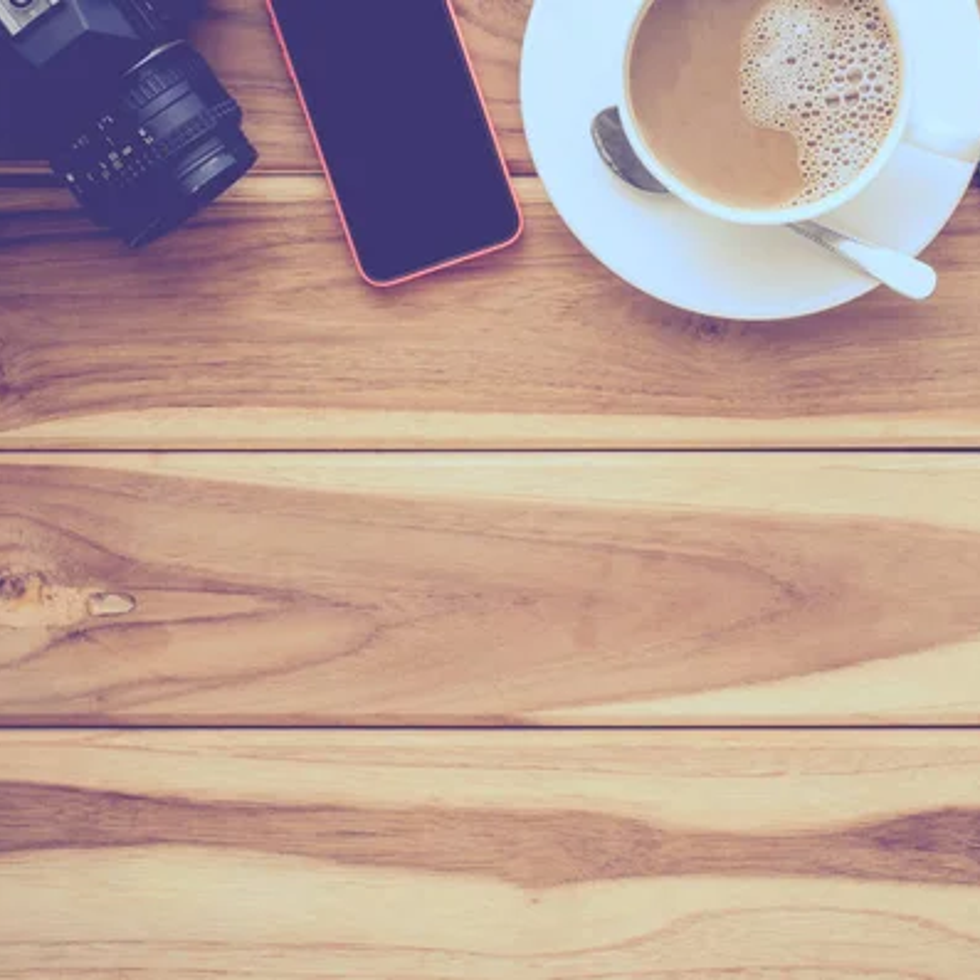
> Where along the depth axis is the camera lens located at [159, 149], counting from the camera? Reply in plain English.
Approximately 25.5 inches.
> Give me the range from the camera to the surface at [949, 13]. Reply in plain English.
That's 25.5 inches.
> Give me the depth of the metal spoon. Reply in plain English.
That's 25.6 inches.
